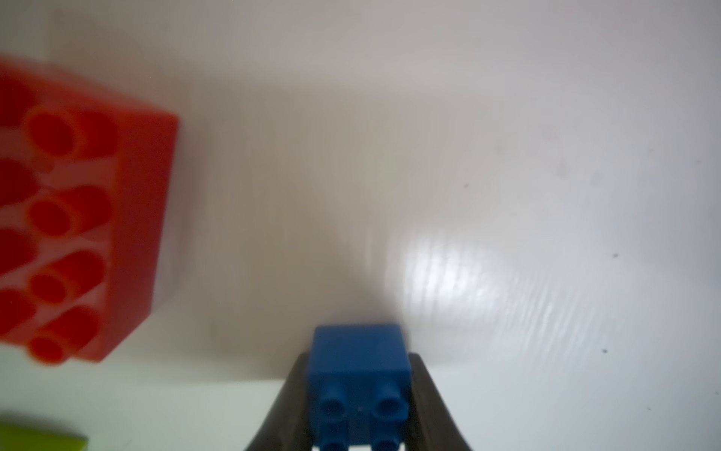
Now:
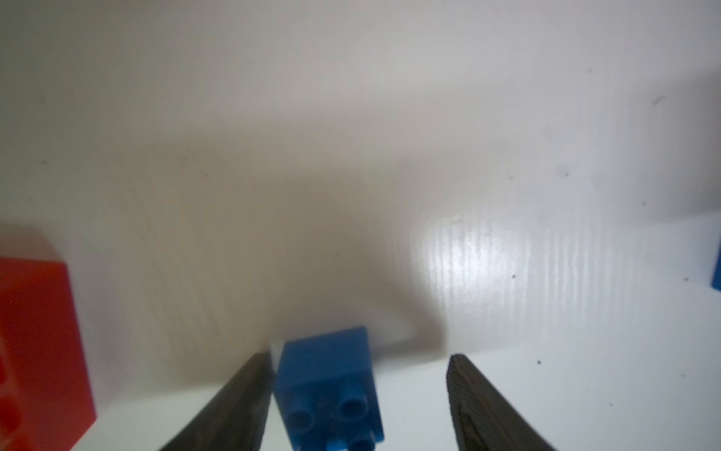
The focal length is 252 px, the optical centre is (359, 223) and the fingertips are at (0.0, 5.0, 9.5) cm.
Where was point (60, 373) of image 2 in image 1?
[140, 243]
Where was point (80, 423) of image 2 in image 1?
[137, 312]
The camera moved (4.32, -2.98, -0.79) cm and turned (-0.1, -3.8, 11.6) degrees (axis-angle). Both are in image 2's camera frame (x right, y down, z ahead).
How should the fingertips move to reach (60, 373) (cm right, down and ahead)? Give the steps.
In image 1: (140, 243)
Lens distortion: small
With the camera's turn undone = (140, 243) rotated by (0.1, 3.8, -11.6) degrees = (176, 281)
Parallax in x = 176 − 60 = 116 px
Pixels from centre = 176 − 359 = -183 px
Depth = (focal length × move right − pixels from centre × move ahead) / parallax = (252 × 4.32 − (-183) × (-0.79)) / 116 = (1088.64 − 144.57) / 116 = 944.07 / 116 = 8.1 cm
Right of the camera ≈ -9.6 cm
Down from the camera ≈ 4.5 cm
From the fingertips = (right, down, depth) − fingertips = (-9.6, 4.5, 8.1) − (0.0, 5.0, 9.5) = (-9.6, -0.5, -1.4) cm
Between the fingers? no
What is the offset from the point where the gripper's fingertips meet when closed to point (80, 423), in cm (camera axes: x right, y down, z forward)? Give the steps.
In image 1: (137, 312)
Lens distortion: small
With the camera's turn undone = (137, 312) rotated by (0.1, 3.8, -11.6) degrees = (186, 346)
Parallax in x = 186 − 80 = 106 px
Pixels from centre = 186 − 359 = -173 px
Depth = (focal length × move right − pixels from centre × move ahead) / parallax = (252 × 4.32 − (-173) × (-0.79)) / 106 = (1088.64 − 136.67) / 106 = 951.97 / 106 = 9.0 cm
Right of the camera ≈ -10.0 cm
Down from the camera ≈ 6.7 cm
From the fingertips = (right, down, depth) − fingertips = (-10.0, 6.7, 9.0) − (0.0, 5.0, 9.5) = (-10.0, 1.7, -0.5) cm
Between the fingers? no
